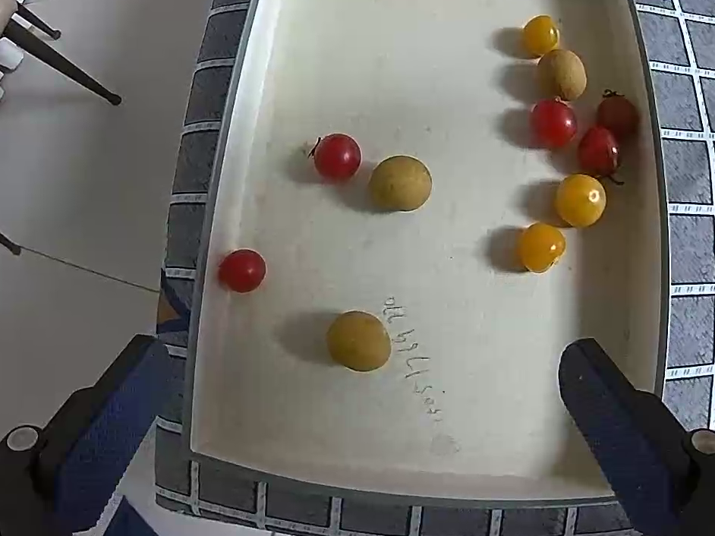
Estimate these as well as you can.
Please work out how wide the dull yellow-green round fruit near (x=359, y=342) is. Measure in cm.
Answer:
About 2.7cm, judging by the image.
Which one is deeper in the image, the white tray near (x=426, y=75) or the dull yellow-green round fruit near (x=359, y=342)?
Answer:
It's the white tray.
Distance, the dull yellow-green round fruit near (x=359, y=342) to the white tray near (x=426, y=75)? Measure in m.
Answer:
That's roughly 0.138m.
